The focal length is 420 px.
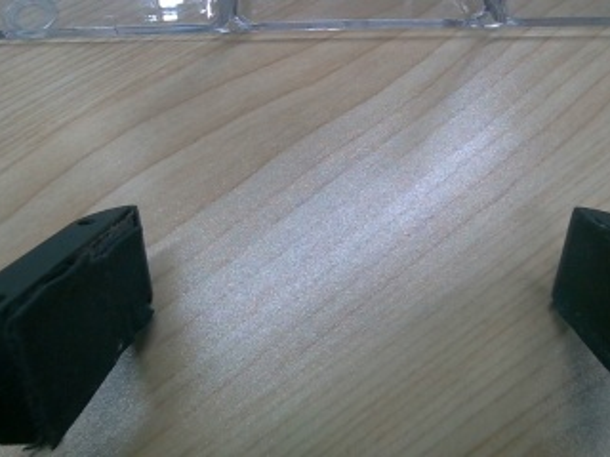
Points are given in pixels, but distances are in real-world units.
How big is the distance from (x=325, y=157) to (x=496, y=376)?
2.64 inches

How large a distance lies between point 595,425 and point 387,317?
49 millimetres

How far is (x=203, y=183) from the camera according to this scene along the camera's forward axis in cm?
10.9

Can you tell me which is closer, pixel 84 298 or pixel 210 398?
pixel 84 298

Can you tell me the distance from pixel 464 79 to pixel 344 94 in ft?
0.119

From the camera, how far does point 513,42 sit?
125 millimetres

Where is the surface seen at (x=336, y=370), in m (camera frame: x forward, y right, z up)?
(0.090, 0.007, -0.031)

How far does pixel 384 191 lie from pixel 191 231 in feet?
0.163

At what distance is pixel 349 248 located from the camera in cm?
10.1

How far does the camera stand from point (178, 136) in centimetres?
11.5

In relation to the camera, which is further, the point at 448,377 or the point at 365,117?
the point at 365,117

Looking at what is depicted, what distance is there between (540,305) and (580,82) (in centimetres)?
7.2

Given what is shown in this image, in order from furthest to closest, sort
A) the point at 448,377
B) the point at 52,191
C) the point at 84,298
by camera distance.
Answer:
the point at 52,191, the point at 448,377, the point at 84,298

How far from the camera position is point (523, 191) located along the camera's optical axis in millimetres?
105

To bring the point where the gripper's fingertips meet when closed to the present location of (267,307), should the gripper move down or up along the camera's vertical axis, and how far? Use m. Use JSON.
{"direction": "down", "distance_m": 0.023}

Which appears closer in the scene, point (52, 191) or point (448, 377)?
point (448, 377)

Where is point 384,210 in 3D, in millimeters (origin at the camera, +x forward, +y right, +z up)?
(104, 20, 5)

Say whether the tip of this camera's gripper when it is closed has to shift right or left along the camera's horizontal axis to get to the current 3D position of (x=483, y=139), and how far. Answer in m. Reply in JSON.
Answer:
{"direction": "right", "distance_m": 0.039}

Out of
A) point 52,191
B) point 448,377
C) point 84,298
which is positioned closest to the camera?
point 84,298

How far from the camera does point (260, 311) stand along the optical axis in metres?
0.095

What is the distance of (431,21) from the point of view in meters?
0.129

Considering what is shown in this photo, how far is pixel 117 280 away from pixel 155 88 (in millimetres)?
68

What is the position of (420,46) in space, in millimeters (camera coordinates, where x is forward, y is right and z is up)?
(125, 36, 56)

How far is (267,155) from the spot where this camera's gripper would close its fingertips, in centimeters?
2.5

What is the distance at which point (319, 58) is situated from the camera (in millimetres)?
124

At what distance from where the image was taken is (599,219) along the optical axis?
0.074 m

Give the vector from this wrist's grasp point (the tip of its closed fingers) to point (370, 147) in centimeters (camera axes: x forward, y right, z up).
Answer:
(0.4, 0.8, 1.7)
